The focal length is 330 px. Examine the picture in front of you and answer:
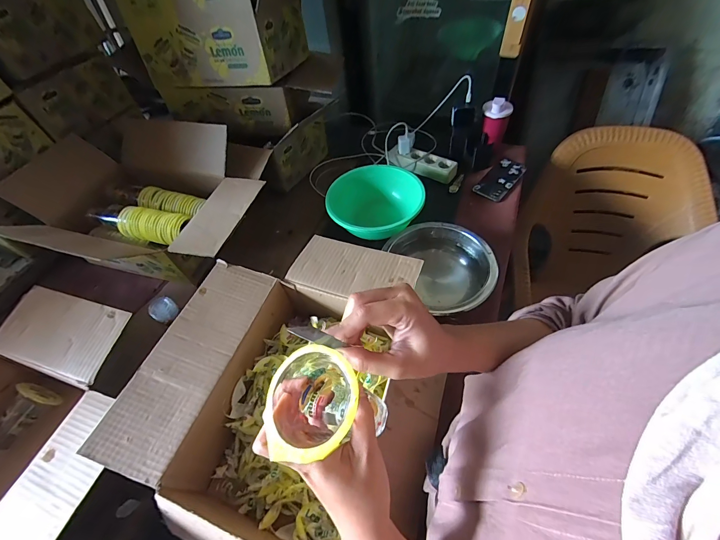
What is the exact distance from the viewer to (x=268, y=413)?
0.788 feet

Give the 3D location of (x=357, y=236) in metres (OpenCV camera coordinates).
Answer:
(-0.007, -0.081, 0.788)

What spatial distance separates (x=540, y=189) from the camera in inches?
41.51

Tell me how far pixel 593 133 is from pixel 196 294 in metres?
1.20

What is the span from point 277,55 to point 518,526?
35.31 inches

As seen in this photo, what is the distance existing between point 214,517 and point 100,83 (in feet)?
3.34

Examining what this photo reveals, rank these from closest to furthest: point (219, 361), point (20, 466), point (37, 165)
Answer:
1. point (219, 361)
2. point (20, 466)
3. point (37, 165)

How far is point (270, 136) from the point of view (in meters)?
0.88

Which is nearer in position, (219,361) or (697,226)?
(219,361)

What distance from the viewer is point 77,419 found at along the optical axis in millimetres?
469

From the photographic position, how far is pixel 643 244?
1.08 m

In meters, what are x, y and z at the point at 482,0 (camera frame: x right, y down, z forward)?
(0.570, -1.254, 1.520)

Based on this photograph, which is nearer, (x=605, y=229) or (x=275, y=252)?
(x=275, y=252)

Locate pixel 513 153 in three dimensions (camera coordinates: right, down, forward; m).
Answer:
(0.449, -0.342, 0.954)

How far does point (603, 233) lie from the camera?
1.10 metres

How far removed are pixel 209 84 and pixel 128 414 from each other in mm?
721

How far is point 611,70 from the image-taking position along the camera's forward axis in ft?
4.27

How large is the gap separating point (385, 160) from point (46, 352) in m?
0.87

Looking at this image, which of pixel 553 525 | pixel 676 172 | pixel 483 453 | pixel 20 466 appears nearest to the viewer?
pixel 553 525

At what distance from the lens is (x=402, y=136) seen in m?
0.91

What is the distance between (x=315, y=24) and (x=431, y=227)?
0.82 metres

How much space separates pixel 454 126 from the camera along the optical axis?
33.52 inches

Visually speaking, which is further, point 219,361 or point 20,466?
point 20,466
